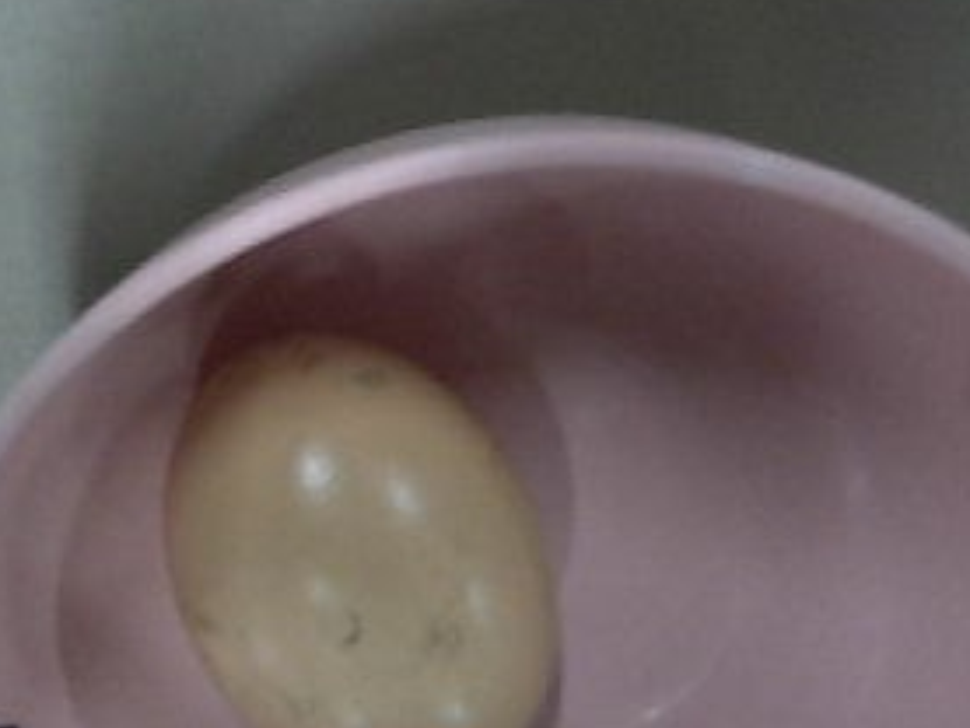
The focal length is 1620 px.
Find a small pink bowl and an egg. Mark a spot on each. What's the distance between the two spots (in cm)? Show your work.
Small pink bowl: pixel (866, 512), depth ≈ 19.9 cm
Egg: pixel (358, 572), depth ≈ 17.8 cm
Difference across the image ≈ 6.2 cm
Depth difference = 19.9 − 17.8 = 2.1 cm
Distance = √(difference across the image² + depth difference²) = √(6.2² + 2.1²) = 6.5 cm
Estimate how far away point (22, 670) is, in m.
0.185
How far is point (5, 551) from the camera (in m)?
0.174
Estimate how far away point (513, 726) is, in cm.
18.6
